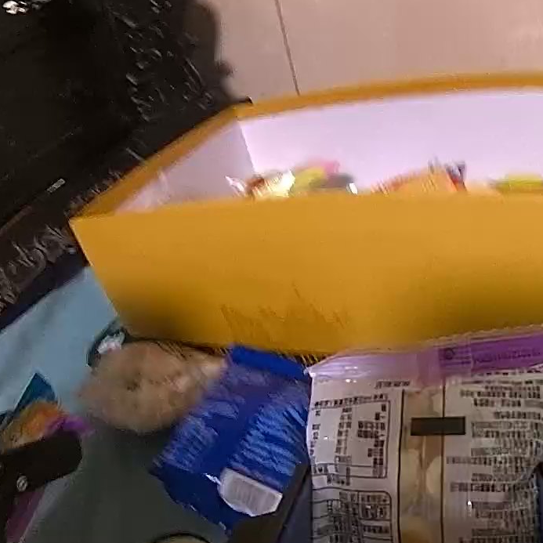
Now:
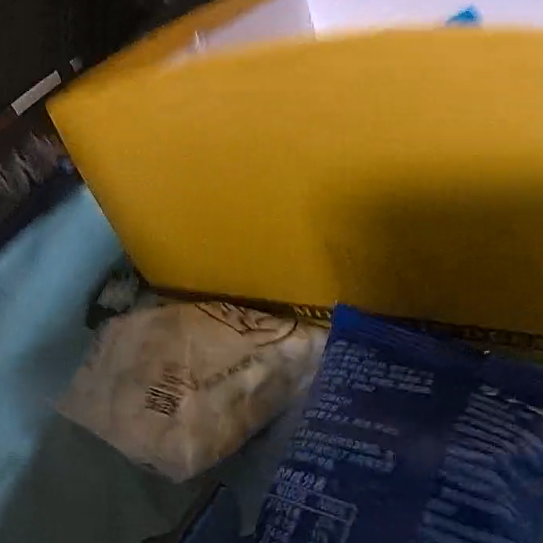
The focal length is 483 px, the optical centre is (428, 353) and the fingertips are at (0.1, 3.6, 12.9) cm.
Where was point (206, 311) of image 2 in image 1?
[162, 347]
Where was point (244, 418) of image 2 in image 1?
[177, 406]
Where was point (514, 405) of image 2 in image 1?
[307, 388]
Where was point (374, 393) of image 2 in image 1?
[238, 384]
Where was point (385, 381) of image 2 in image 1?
[246, 380]
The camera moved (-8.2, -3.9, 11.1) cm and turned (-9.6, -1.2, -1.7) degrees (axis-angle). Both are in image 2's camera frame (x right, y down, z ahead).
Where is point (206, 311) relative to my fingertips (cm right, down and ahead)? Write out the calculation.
Match in image 1: (162, 347)
Lens distortion: large, but it has little effect on this depth
With the camera's turn undone = (162, 347) rotated by (9.6, 1.2, 1.7) degrees = (172, 258)
Shift in y = 258 - 311 = -53 px
Pixels from centre = 258 - 353 = -95 px
Depth = (focal length * move down - pixels from centre * move ahead) / shift = (483 * (-3.9) - (-95) * 11.1) / (-53) = (-1883.7 - (-1054.5)) / (-53) = -829.2 / (-53) = 15.6 cm
Right of the camera ≈ -7.8 cm
Down from the camera ≈ -1.5 cm
Offset = (right, down, depth) - fingertips = (-7.8, -1.5, 15.6) - (0.1, 3.6, 12.9) = (-7.9, -5.1, 2.7) cm
Would the fingertips close on that exact spot? no
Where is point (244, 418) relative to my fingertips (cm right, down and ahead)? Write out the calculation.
Match in image 1: (177, 406)
Lens distortion: large, but it has little effect on this depth
With the camera's turn undone = (177, 406) rotated by (9.6, 1.2, 1.7) degrees = (190, 317)
Shift in y = 317 - 418 = -101 px
Pixels from centre = 317 - 353 = -36 px
Depth = (focal length * move down - pixels from centre * move ahead) / shift = (483 * (-3.9) - (-36) * 11.1) / (-101) = (-1883.7 - (-399.6)) / (-101) = -1484.1 / (-101) = 14.7 cm
Right of the camera ≈ -5.9 cm
Down from the camera ≈ 2.1 cm
Offset = (right, down, depth) - fingertips = (-5.9, 2.1, 14.7) - (0.1, 3.6, 12.9) = (-6.0, -1.5, 1.8) cm
Would the fingertips close on that exact spot? no
